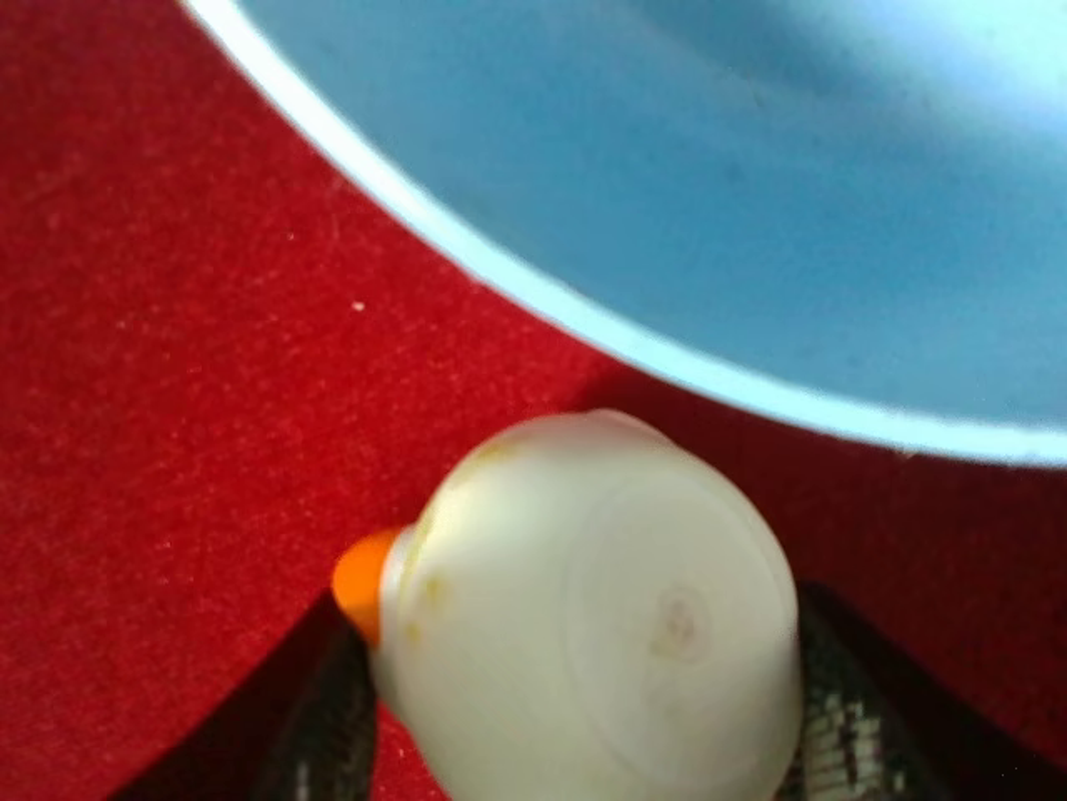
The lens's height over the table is 112 mm.
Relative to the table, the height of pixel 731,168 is 21 mm.
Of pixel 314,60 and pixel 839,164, pixel 839,164 is lower.
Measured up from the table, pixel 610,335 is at 61 mm.
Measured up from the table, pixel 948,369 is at 54 mm.
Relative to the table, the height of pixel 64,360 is 0 mm.
